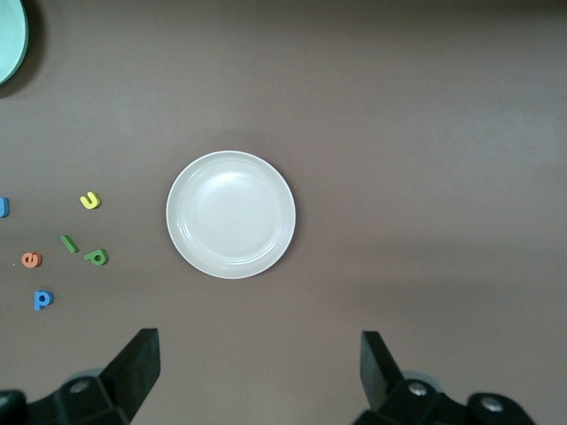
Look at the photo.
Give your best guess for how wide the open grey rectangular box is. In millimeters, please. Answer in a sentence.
There isn't an open grey rectangular box in this view.
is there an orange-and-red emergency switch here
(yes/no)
no
